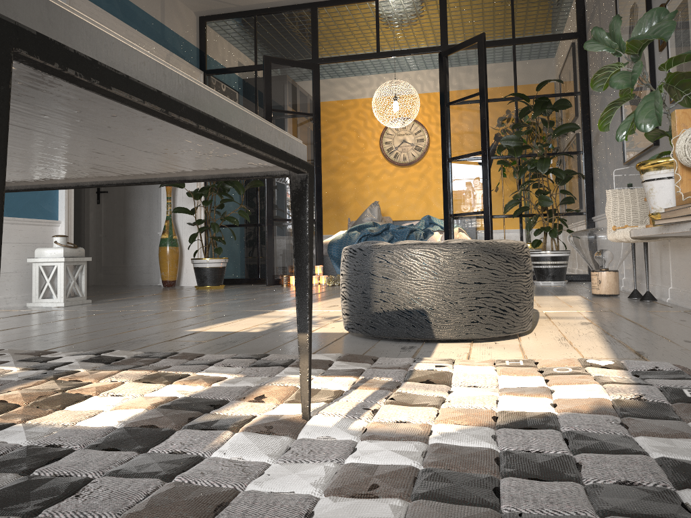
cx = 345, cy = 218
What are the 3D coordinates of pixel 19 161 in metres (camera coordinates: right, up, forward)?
(-0.49, 0.09, 0.90)

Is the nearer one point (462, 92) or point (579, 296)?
point (579, 296)

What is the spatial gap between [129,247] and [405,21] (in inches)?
159

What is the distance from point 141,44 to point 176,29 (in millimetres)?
798

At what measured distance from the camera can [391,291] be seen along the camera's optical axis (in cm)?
201

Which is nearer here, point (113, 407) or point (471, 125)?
point (113, 407)

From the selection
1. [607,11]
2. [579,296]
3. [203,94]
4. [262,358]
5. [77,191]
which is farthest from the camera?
[77,191]

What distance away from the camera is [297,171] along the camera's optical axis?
101cm

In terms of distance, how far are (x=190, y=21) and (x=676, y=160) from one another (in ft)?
18.0

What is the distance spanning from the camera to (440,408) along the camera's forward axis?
1.11 meters

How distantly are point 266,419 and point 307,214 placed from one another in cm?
36

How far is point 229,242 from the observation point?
647 centimetres

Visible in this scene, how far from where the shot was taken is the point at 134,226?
700 cm

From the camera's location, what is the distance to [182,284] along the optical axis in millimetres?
6404

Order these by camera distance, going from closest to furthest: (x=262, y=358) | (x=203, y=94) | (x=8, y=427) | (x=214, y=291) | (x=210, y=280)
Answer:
1. (x=203, y=94)
2. (x=8, y=427)
3. (x=262, y=358)
4. (x=214, y=291)
5. (x=210, y=280)

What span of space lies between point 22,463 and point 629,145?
4075 mm

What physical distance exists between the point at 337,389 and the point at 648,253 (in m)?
3.14

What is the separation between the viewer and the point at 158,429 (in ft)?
3.26

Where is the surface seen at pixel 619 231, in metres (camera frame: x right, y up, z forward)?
(1.40, -0.07, 3.06)

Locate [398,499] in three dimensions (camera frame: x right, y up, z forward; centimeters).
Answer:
(6, -32, 69)

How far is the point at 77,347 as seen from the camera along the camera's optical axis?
2.09m

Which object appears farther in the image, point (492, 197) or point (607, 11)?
point (492, 197)

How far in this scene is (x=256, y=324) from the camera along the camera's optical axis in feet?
8.83
